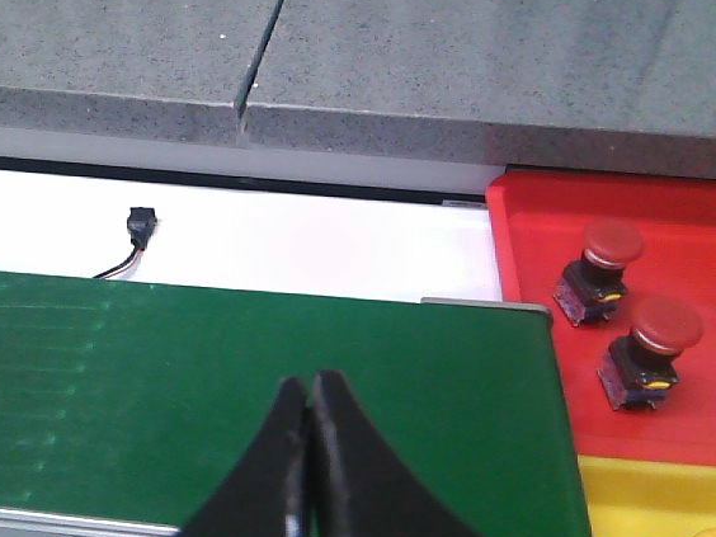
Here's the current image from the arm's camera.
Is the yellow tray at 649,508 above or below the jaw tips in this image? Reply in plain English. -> The yellow tray at 649,508 appears below the jaw tips in the image.
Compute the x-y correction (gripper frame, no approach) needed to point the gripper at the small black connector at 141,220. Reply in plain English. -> It's 5.6 inches left and 3.3 inches down.
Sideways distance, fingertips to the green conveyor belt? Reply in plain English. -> 5.2 inches left.
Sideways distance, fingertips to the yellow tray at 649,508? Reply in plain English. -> 7.6 inches right.
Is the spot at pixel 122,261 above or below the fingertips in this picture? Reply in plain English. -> The spot at pixel 122,261 appears above the fingertips in the picture.
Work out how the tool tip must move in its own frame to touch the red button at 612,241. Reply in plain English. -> Shift 7.6 inches right, 2.6 inches down and 11.4 inches forward.
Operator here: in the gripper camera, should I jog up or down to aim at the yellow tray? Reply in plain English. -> Go down to aim at the yellow tray.
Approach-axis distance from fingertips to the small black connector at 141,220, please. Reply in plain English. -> About 15.5 inches.
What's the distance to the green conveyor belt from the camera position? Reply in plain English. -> Somewhere near 13.5 inches.
